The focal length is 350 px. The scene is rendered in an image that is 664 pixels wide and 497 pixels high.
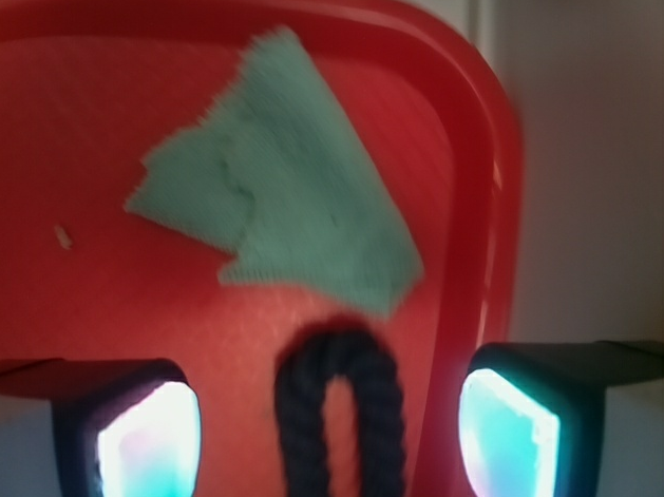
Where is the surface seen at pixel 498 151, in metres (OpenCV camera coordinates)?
(0.066, -0.038, 0.139)

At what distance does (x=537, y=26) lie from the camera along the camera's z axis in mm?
142

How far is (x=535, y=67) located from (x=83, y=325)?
206mm

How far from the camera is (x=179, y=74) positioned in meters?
0.121

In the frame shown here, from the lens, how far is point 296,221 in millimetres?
127

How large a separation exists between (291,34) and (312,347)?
0.116 metres

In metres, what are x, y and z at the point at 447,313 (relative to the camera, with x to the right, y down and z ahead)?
(0.047, 0.027, 0.144)

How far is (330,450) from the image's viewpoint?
0.139 metres

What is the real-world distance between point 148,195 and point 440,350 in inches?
5.07

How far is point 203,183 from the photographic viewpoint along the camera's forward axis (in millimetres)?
121

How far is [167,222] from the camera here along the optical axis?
4.81 inches

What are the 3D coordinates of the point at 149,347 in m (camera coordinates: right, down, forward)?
(-0.068, 0.037, 0.124)

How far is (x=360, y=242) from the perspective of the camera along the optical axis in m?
0.132

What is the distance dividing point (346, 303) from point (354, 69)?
3.55 inches

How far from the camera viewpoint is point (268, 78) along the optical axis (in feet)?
0.399

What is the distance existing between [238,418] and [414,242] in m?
0.098

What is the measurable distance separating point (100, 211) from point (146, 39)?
64 millimetres

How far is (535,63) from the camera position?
5.59 inches
